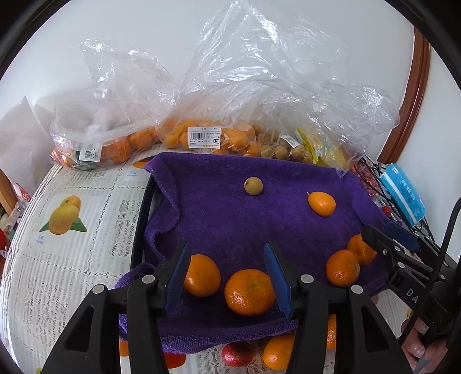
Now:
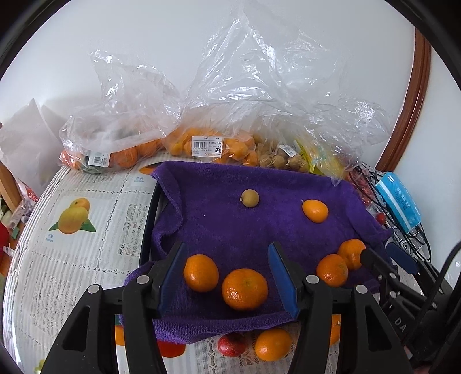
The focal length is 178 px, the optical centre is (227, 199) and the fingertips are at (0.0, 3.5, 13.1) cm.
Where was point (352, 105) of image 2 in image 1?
[358, 91]
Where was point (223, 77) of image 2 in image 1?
[221, 58]
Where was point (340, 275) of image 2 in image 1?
[353, 272]
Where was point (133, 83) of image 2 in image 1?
[125, 72]
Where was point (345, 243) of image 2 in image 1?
[355, 238]
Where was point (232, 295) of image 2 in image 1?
[237, 300]
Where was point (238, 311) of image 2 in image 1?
[244, 317]
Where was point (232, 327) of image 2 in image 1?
[238, 337]
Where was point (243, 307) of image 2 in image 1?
[249, 313]
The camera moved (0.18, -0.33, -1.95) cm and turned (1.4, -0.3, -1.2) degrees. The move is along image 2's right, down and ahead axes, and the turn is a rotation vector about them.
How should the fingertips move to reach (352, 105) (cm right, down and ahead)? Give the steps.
Same point in image 1: (358, 91)
Lens distortion: too large to triangulate
Depth by eye ≈ 14.9 cm
Right of the camera ≈ 14.8 cm
Down from the camera ≈ -11.2 cm
Offset = (right, down, depth) − fingertips = (14.8, -11.2, 14.9) − (0.0, 3.5, 13.1) = (14.8, -14.7, 1.8) cm
Between the fingers? no
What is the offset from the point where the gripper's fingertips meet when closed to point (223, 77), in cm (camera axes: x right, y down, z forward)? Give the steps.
Same point in image 1: (221, 58)
Lens distortion: too large to triangulate
Depth by eye ≈ 15.0 cm
Right of the camera ≈ -0.5 cm
Down from the camera ≈ -12.5 cm
Offset = (right, down, depth) − fingertips = (-0.5, -12.5, 15.0) − (0.0, 3.5, 13.1) = (-0.5, -16.0, 1.9) cm
Between the fingers? no
